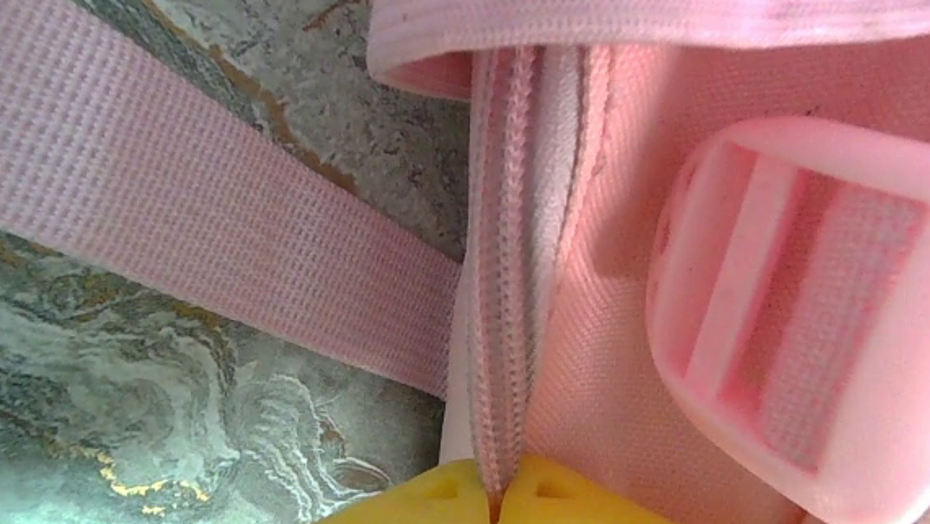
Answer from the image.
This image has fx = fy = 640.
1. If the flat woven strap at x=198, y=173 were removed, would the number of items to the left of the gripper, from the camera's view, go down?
yes
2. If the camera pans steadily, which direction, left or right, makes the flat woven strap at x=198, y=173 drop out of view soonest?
right
